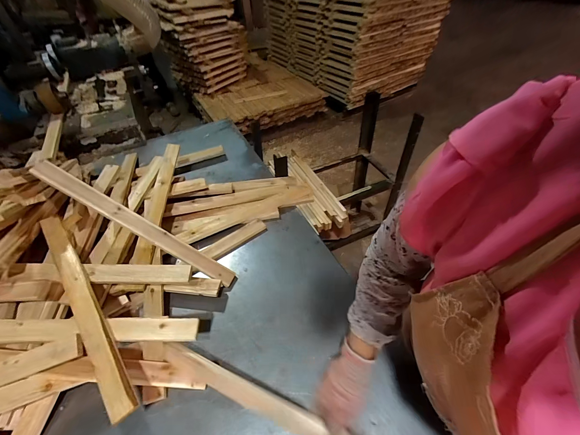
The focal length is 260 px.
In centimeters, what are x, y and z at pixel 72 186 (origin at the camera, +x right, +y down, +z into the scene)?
(-47.8, -6.7, 56.4)

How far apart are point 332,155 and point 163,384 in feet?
6.349

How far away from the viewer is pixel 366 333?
0.412 metres

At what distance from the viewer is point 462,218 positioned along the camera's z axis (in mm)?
198

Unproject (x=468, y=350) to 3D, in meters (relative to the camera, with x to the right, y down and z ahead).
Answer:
(0.148, 0.110, 0.212)

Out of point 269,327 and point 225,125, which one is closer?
point 269,327

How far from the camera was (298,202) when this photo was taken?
84.0 cm

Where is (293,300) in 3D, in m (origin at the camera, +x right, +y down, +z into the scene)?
(0.008, 0.206, 0.637)

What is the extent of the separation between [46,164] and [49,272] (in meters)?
0.235

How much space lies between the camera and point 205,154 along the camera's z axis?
101.1 centimetres

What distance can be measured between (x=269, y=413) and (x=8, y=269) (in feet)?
1.912

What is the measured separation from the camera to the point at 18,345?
0.484m

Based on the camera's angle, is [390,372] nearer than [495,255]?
No

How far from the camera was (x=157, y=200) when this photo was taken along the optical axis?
73.0cm

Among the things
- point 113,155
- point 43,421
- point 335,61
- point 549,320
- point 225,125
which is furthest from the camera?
point 335,61

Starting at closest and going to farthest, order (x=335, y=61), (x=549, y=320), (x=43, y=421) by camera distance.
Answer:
1. (x=549, y=320)
2. (x=43, y=421)
3. (x=335, y=61)

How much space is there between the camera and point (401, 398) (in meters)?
0.488

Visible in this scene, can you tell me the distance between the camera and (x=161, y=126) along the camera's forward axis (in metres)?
2.519

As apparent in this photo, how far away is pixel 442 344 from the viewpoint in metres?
0.240

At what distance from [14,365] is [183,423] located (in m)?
0.306

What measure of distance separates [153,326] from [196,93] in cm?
223.6

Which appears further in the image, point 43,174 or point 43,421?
point 43,174

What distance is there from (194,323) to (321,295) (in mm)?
294
